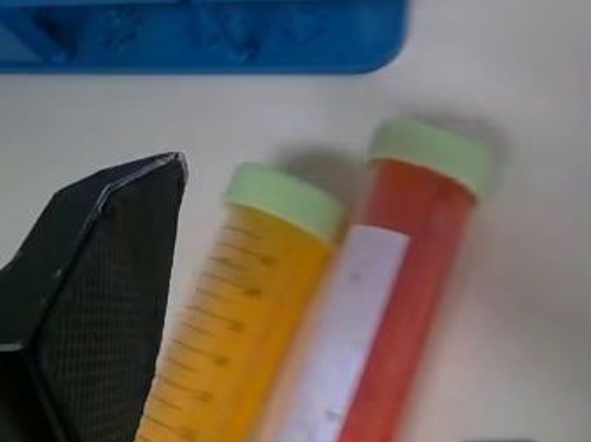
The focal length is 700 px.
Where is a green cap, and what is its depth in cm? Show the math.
Location: (256, 186)
Opposite edges: (232, 179), (341, 221)
Span in pixels = √((341 − 232)² + (221 − 179)²) = 117 px
Real span ≈ 3.3 cm
Depth = focal length × real span / span in pixels = 700 × 3.3 / 117 = 19.7 cm
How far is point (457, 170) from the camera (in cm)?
18.2
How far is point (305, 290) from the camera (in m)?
0.183
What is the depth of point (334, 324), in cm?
17.1
